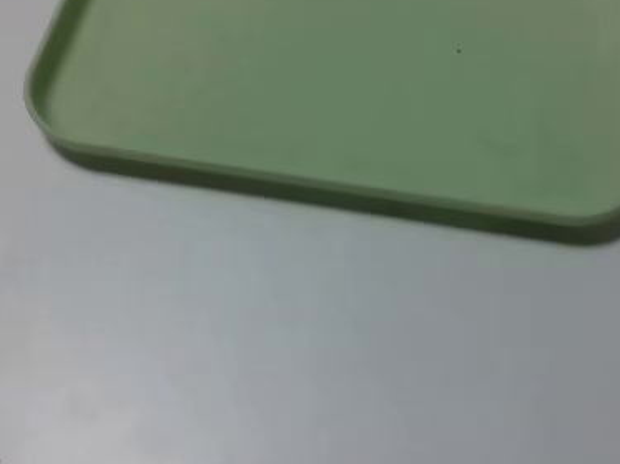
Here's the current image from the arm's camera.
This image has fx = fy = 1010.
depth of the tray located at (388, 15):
41 cm
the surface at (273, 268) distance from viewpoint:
36 cm
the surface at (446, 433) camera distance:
33 cm
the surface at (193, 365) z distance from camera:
35 cm
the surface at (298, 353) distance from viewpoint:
35 cm
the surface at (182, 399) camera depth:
34 cm
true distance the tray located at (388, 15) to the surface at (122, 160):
12 cm
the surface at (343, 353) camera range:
35 cm
